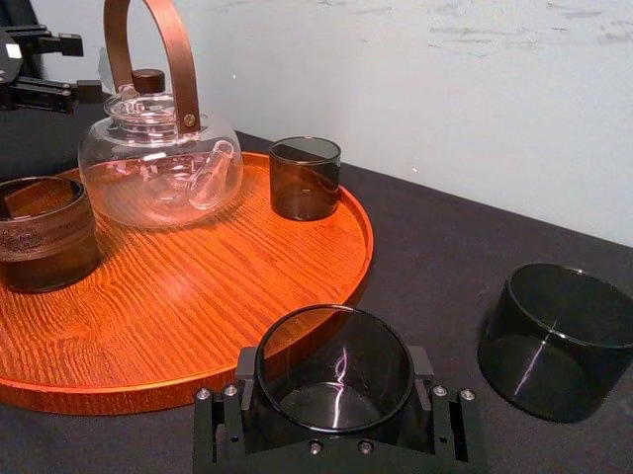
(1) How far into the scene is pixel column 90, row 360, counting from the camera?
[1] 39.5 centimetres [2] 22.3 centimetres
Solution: 2
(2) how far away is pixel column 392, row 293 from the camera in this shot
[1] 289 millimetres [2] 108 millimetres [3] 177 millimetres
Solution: 1
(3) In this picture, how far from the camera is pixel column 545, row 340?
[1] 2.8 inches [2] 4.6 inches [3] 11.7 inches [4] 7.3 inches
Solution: 4
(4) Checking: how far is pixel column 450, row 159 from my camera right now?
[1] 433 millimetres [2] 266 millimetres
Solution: 1
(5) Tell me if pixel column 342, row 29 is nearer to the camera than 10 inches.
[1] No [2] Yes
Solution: 1
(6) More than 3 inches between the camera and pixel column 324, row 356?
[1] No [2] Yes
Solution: 2
